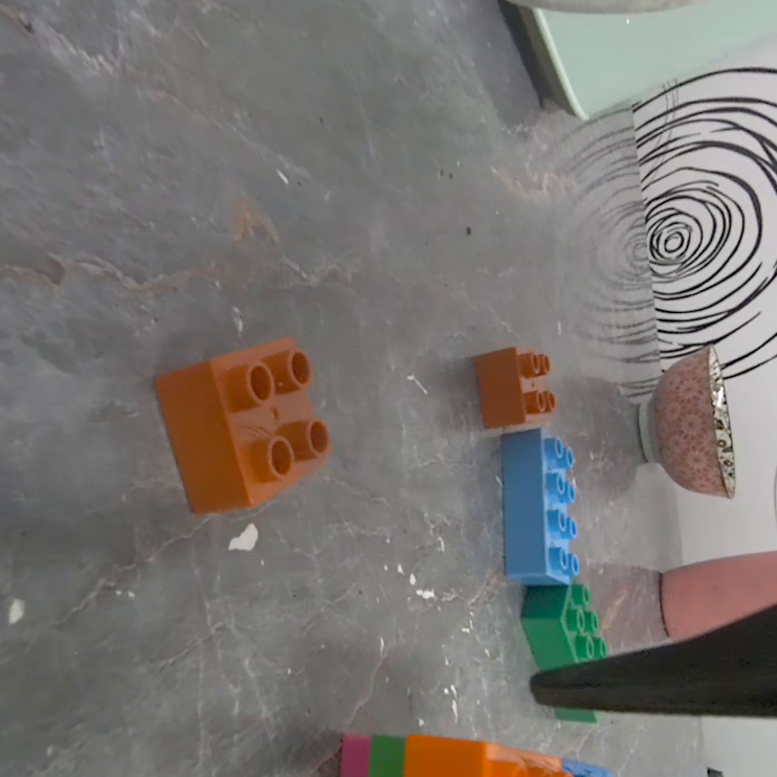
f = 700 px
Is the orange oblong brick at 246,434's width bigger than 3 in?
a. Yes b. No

b

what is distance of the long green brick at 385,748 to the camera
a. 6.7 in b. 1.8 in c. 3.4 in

a

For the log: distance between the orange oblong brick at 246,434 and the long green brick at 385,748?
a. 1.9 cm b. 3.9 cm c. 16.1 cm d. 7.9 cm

d

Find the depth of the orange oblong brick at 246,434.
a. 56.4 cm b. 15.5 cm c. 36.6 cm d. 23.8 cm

b

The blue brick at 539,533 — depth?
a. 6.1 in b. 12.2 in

b

